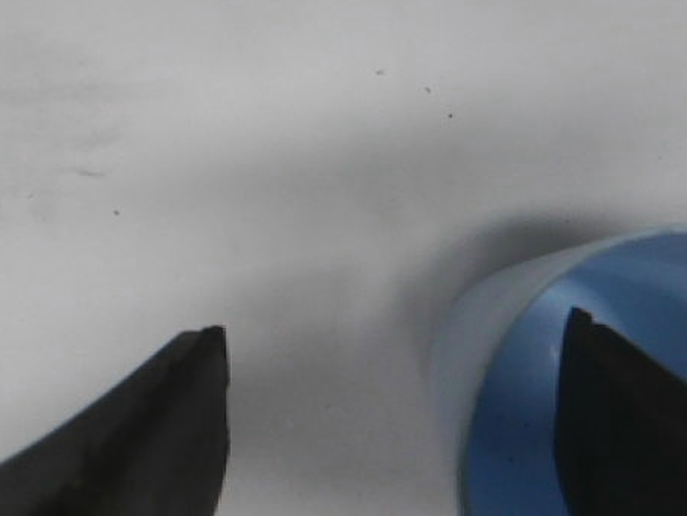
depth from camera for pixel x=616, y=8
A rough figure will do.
8 in
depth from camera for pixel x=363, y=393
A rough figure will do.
8 in
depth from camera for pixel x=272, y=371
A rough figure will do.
8 in
